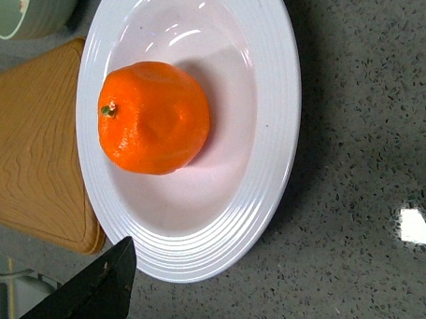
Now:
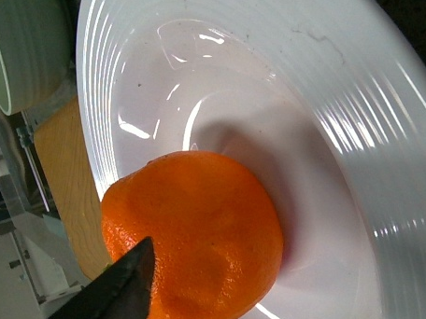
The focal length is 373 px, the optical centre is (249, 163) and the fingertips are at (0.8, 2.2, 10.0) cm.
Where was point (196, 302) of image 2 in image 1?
[156, 133]
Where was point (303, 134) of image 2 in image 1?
[236, 65]
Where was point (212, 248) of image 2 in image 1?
[173, 105]
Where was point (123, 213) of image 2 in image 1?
[127, 75]
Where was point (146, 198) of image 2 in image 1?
[144, 72]
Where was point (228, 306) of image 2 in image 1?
[173, 142]
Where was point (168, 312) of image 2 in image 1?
[139, 131]
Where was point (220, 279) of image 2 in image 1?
[173, 125]
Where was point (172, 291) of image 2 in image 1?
[145, 120]
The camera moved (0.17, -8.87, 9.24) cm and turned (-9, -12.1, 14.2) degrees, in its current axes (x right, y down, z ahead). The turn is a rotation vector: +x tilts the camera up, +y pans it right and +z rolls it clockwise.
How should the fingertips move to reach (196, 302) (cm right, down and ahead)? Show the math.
In image 1: (156, 133)
Lens distortion: small
Corrected for the turn = (156, 133) rotated by (9, 12.1, -14.2) degrees = (223, 89)
Disparity in y = 89 - 302 = -213 px
Pixels from centre = 89 - 163 = -74 px
Depth = (focal length * move down - pixels from centre * move ahead) / disparity = (373 * (-8.87) - (-74) * 9.24) / (-213) = (-3308.51 - (-683.76)) / (-213) = -2624.75 / (-213) = 12.3 cm
Right of the camera = (x - centre x) * depth / focal length = (196 - 249) * 12.3 / 373 = -1.7 cm
Down from the camera = (y - centre y) * depth / focal length = (302 - 163) * 12.3 / 373 = 4.6 cm
From the fingertips = (right, down, depth) - fingertips = (-1.7, 4.6, 12.3) - (0.8, 2.2, 10.0) = (-2.5, 2.4, 2.3) cm
Between the fingers? no
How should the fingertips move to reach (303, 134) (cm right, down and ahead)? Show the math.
In image 1: (236, 65)
Lens distortion: small
Corrected for the turn = (236, 65) rotated by (9, 12.1, -14.2) degrees = (283, -5)
Disparity in y = -5 - 134 = -139 px
Pixels from centre = -5 - 163 = -168 px
Depth = (focal length * move down - pixels from centre * move ahead) / disparity = (373 * (-8.87) - (-168) * 9.24) / (-139) = (-3308.51 - (-1552.32)) / (-139) = -1756.19 / (-139) = 12.6 cm
Right of the camera = (x - centre x) * depth / focal length = (303 - 249) * 12.6 / 373 = 1.8 cm
Down from the camera = (y - centre y) * depth / focal length = (134 - 163) * 12.6 / 373 = -1.0 cm
From the fingertips = (right, down, depth) - fingertips = (1.8, -1.0, 12.6) - (0.8, 2.2, 10.0) = (1.0, -3.2, 2.6) cm
Between the fingers? no
